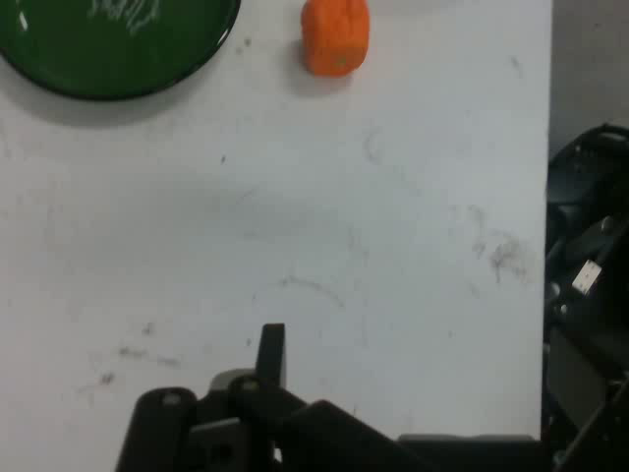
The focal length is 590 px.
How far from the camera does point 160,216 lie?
0.493m

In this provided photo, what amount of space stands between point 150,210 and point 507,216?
0.980 feet

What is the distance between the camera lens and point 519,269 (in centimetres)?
49.3

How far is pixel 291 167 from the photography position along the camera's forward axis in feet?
1.667

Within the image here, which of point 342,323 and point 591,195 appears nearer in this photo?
point 342,323

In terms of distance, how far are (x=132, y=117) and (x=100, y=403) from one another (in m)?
0.237

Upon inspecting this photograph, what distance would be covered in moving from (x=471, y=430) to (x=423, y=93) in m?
0.286

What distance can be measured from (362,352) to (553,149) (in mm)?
895

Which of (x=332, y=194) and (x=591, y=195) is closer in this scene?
(x=332, y=194)

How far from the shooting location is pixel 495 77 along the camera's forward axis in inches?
21.15

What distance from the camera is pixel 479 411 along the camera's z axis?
1.522 feet

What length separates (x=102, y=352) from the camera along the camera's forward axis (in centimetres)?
46.4

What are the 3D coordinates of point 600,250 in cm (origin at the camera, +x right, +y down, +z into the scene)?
(41.9, 2.2, 88.4)

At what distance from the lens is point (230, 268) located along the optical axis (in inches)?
19.06

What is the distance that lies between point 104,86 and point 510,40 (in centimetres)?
36.1

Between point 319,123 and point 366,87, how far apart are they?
5.5 cm

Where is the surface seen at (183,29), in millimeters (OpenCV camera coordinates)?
(-114, -178, 520)

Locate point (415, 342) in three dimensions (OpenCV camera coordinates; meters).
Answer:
(0.080, 0.086, 0.475)

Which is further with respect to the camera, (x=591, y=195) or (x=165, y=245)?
(x=591, y=195)

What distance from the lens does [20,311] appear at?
18.47 inches

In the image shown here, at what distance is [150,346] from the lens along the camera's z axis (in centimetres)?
46.6
